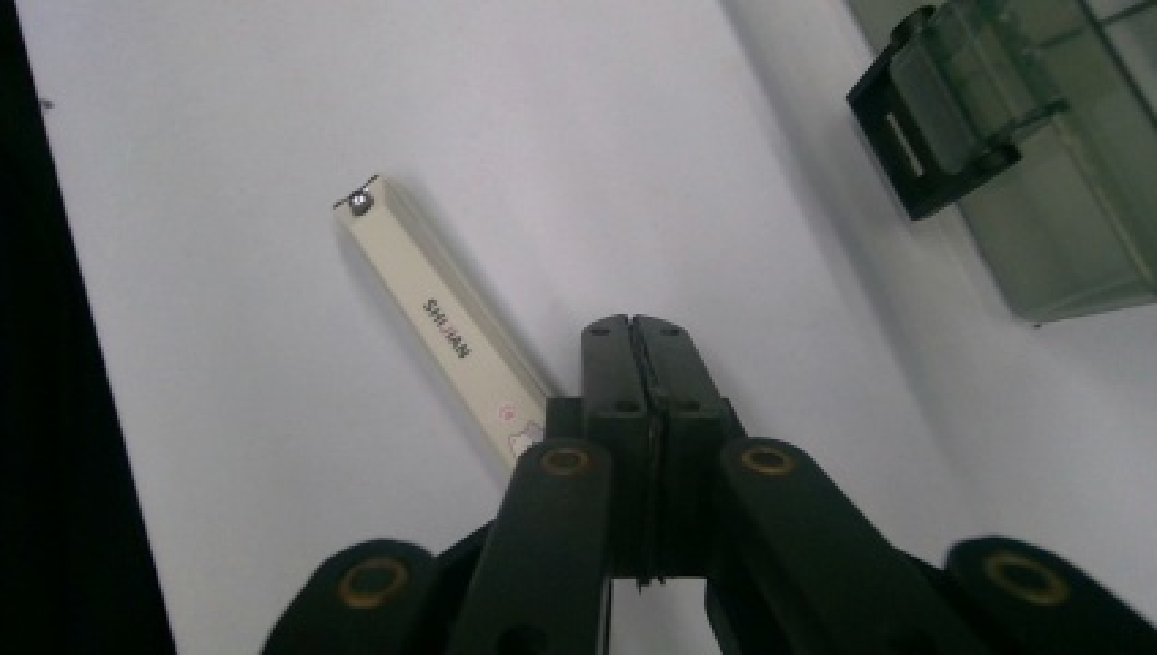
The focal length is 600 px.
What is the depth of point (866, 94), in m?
0.103
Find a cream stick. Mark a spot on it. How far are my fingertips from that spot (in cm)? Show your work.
Where the fingertips would meet: pixel (624, 362), depth ≈ 11.2 cm
Cream stick: pixel (440, 323), depth ≈ 10.3 cm
Ahead = object depth − fingertip depth = 10.3 − 11.2 = -0.9 cm
Right of the fingertips ≈ -3.3 cm
Down from the fingertips ≈ -0.7 cm
Distance = √(ahead² + right² + down²) = √((-0.9)² + (-3.3)² + (-0.7)²) = 3.5 cm
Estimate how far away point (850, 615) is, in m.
0.048
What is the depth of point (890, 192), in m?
0.112
